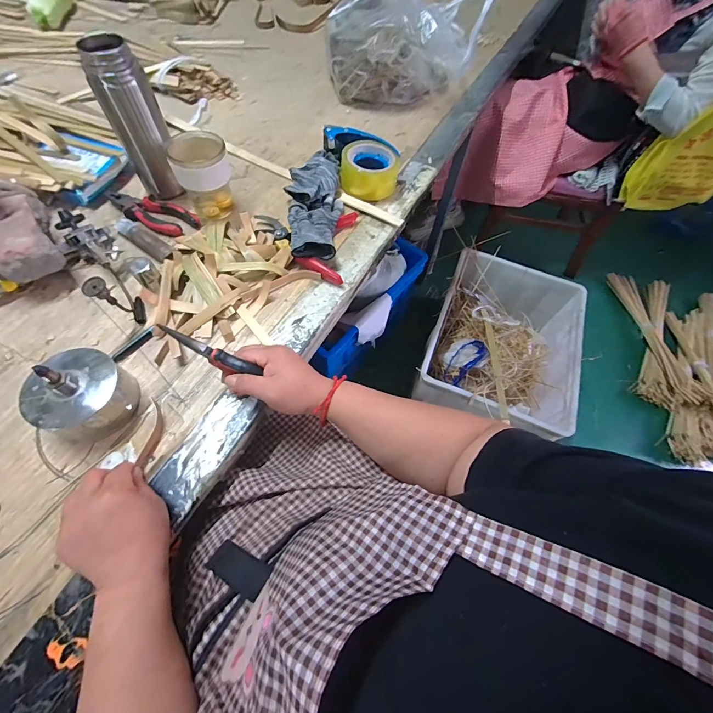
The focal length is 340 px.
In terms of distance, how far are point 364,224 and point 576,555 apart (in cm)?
55.9

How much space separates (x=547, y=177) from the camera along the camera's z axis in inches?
40.89

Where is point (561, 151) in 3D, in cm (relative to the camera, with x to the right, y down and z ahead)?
(60.7, -60.7, 102.1)

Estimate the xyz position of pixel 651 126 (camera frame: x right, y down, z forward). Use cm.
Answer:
(76.0, -59.0, 88.7)

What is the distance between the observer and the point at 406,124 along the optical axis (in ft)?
2.529

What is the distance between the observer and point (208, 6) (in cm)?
93.3

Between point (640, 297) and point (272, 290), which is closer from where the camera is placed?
point (272, 290)

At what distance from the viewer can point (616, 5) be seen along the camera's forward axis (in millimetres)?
814

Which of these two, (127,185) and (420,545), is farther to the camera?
(127,185)

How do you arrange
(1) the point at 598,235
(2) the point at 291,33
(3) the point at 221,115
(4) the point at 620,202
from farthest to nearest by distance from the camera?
(1) the point at 598,235, (4) the point at 620,202, (2) the point at 291,33, (3) the point at 221,115

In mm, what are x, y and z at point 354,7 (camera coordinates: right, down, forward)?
(-4, -810, 799)

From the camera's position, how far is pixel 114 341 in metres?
0.483

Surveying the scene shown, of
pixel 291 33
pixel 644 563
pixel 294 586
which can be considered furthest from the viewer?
pixel 291 33

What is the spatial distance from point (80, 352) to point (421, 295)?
1.147m

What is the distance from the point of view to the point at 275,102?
0.780 meters

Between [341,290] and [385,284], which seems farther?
[385,284]

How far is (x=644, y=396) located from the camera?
48.85 inches

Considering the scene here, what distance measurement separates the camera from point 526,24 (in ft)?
3.148

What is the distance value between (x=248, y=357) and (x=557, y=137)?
1.126 metres

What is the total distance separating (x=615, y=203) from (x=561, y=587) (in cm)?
132.6

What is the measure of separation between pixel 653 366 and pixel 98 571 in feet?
5.389

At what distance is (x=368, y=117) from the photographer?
2.549 ft

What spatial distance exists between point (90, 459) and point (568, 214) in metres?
1.584
